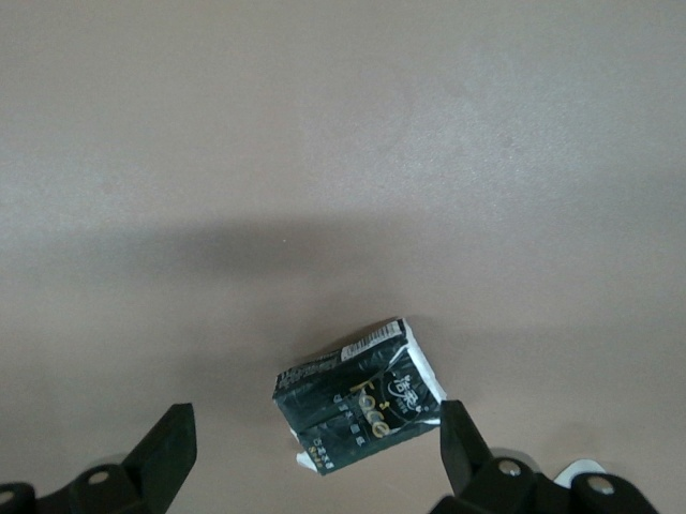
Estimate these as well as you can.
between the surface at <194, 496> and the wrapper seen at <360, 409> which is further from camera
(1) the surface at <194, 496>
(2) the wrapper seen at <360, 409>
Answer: (1) the surface at <194, 496>
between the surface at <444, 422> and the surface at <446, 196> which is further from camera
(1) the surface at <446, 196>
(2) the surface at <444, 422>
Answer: (1) the surface at <446, 196>
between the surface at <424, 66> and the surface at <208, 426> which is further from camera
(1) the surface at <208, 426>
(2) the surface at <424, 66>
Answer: (1) the surface at <208, 426>
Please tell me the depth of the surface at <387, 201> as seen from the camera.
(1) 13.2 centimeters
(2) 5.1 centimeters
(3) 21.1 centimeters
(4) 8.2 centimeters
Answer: (3) 21.1 centimeters
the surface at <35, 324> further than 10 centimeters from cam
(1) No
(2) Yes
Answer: (2) Yes
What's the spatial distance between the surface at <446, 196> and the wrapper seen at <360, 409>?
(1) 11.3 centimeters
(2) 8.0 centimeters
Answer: (1) 11.3 centimeters
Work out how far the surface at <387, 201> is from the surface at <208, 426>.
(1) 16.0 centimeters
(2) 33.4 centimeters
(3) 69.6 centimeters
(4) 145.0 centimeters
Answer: (1) 16.0 centimeters
